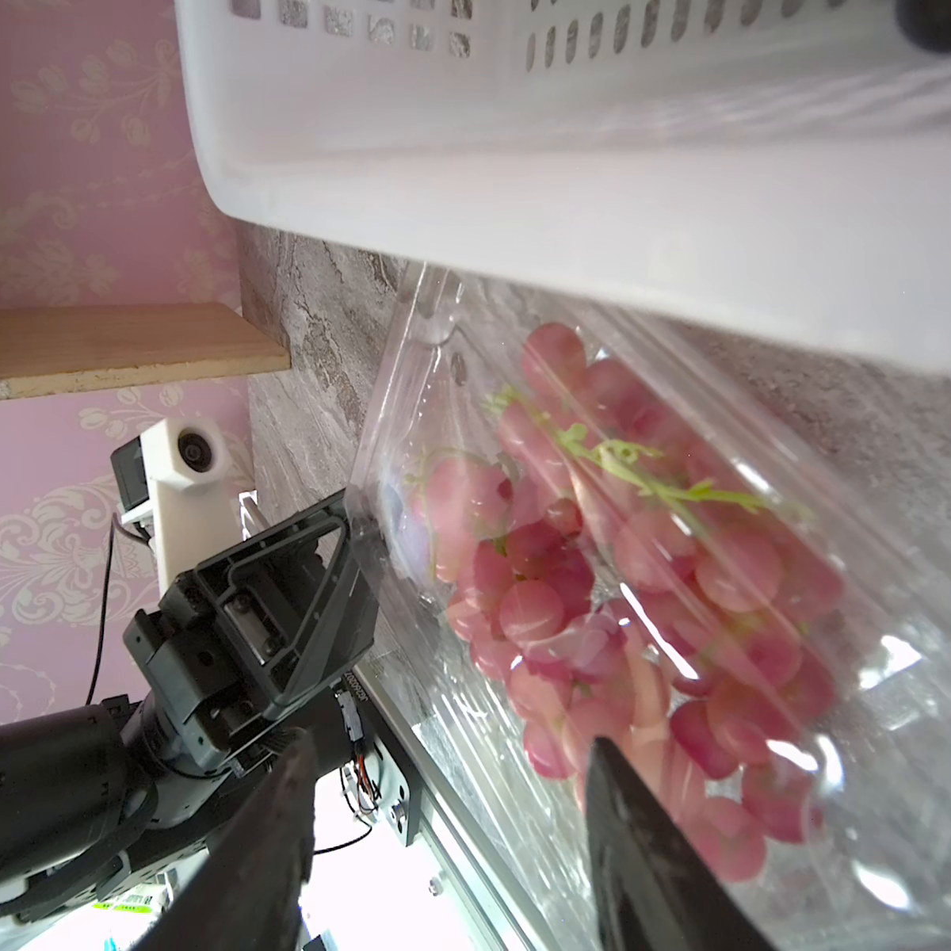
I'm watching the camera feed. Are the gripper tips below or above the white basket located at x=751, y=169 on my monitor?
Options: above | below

below

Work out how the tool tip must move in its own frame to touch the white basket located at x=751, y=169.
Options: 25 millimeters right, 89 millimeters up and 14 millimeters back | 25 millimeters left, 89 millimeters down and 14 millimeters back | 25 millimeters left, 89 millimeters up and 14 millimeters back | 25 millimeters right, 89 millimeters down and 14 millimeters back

25 millimeters right, 89 millimeters up and 14 millimeters back

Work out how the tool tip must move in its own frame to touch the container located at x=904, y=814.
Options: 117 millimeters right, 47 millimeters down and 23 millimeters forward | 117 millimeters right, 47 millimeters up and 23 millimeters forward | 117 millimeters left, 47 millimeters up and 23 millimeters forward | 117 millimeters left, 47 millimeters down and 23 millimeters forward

117 millimeters right, 47 millimeters down and 23 millimeters forward

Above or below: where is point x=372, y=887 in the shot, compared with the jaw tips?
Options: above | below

below

